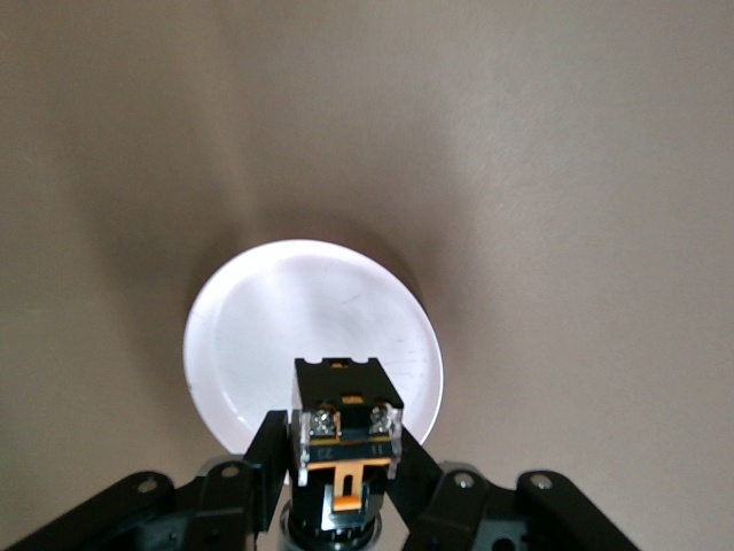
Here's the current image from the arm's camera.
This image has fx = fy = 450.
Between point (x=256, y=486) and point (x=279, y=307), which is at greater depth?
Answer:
Of the two, point (x=256, y=486) and point (x=279, y=307), the farther is point (x=279, y=307).
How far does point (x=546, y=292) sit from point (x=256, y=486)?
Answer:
As the crow flies, point (x=256, y=486) to point (x=546, y=292) is 9.0 inches.
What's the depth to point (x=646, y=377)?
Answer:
Looking through the camera, point (x=646, y=377) is about 11.4 inches away.
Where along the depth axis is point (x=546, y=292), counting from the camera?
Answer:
Point (x=546, y=292) is at a depth of 11.3 inches.
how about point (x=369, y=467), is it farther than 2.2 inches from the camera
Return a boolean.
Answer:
True
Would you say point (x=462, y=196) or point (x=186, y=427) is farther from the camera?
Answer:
From the camera's viewpoint, the farther of point (x=462, y=196) and point (x=186, y=427) is point (x=186, y=427).
